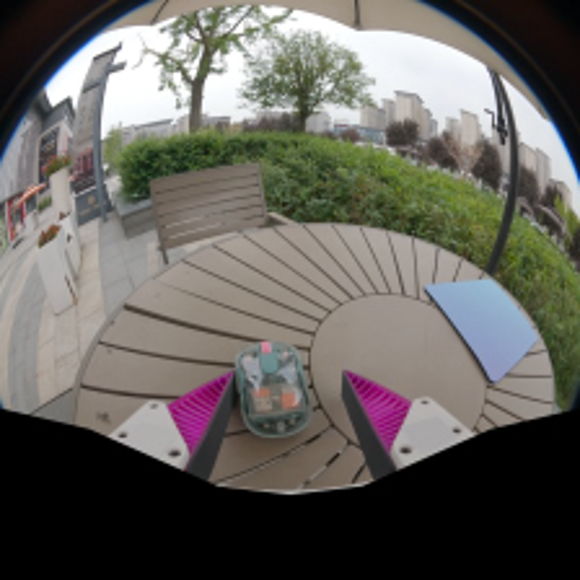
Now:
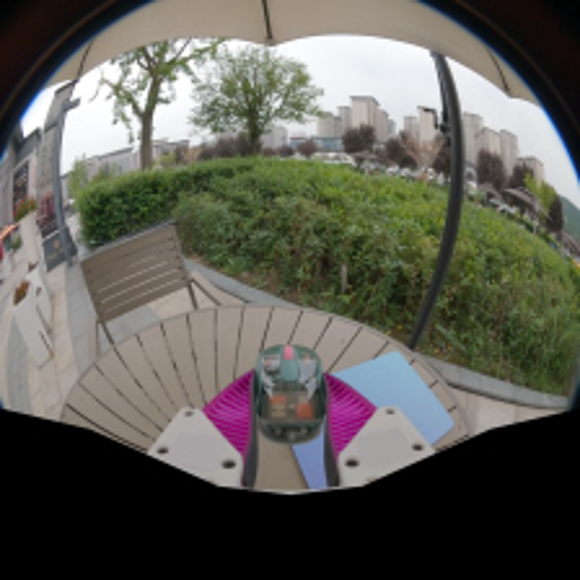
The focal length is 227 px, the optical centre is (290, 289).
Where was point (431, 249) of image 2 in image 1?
[481, 235]
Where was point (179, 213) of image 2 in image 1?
hidden
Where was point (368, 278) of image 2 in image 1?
hidden
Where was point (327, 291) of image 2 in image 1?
hidden
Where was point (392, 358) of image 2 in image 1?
[490, 283]
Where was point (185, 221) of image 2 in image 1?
hidden
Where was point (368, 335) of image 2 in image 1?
[468, 266]
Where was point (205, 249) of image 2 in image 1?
hidden
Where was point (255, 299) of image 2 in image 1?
hidden
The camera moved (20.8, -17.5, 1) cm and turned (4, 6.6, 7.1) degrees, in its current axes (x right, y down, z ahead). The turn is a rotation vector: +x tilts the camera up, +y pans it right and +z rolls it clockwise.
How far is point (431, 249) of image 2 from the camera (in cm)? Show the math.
Match in image 1: (481, 235)
Lens distortion: too large to triangulate
Estimated depth ≈ 118.1 cm
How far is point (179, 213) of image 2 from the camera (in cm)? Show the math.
Match in image 1: hidden, so can't triangulate
Estimated depth ≈ 247.8 cm
